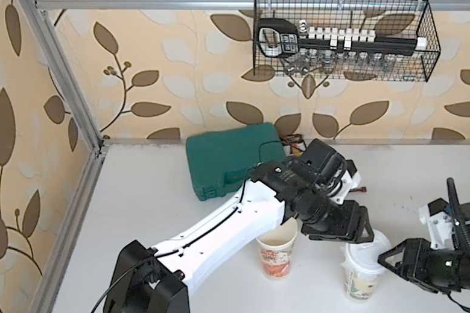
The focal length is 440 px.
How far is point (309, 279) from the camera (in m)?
0.964
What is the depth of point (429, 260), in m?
0.687
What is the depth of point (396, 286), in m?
0.955
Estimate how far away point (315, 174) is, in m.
0.664
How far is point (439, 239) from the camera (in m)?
0.716
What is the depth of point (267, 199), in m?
0.586
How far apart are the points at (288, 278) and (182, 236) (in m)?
0.488
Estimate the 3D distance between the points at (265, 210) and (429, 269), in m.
0.287
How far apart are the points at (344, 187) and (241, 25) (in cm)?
46.9
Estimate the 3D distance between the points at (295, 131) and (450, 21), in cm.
47.6
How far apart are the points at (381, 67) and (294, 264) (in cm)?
45.9
